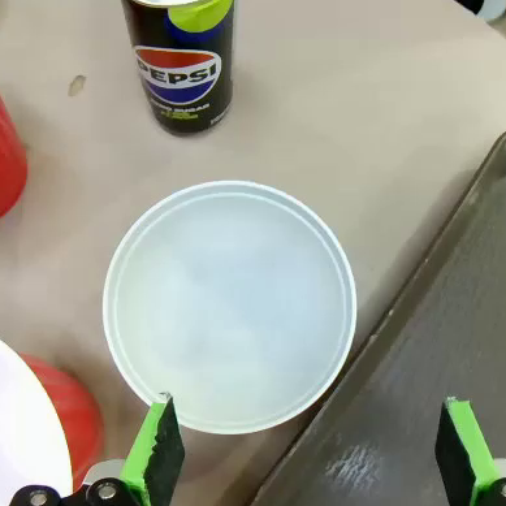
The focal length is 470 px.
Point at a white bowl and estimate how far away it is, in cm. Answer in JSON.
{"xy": [232, 301], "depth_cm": 25.1}
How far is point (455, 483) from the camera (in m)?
0.11
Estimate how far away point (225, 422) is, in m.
0.20
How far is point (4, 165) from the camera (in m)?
0.21
